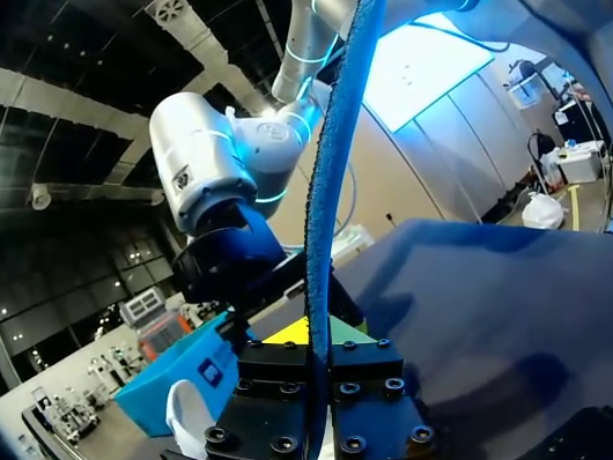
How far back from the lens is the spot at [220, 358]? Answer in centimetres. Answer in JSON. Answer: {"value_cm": 48.6}
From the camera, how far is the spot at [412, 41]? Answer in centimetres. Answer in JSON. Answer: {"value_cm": 124.4}
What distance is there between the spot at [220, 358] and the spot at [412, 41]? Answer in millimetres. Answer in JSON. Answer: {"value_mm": 2056}
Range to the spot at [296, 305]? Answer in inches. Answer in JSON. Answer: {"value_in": 33.4}
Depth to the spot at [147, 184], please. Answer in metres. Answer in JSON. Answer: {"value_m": 6.105}
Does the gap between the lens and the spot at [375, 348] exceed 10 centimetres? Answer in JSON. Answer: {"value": false}
